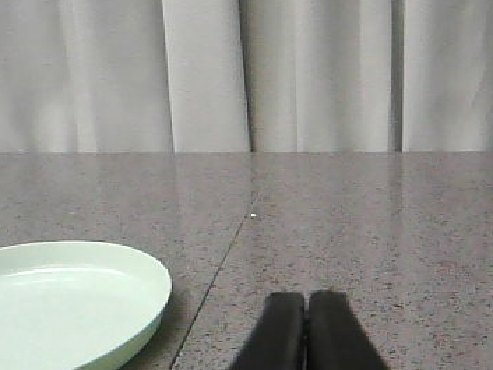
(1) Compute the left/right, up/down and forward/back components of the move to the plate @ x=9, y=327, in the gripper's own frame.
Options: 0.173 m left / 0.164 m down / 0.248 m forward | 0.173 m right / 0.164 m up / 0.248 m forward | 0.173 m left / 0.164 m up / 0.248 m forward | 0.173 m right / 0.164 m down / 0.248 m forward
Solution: 0.173 m left / 0.164 m down / 0.248 m forward
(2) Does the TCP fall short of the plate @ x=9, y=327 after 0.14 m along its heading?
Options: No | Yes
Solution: Yes
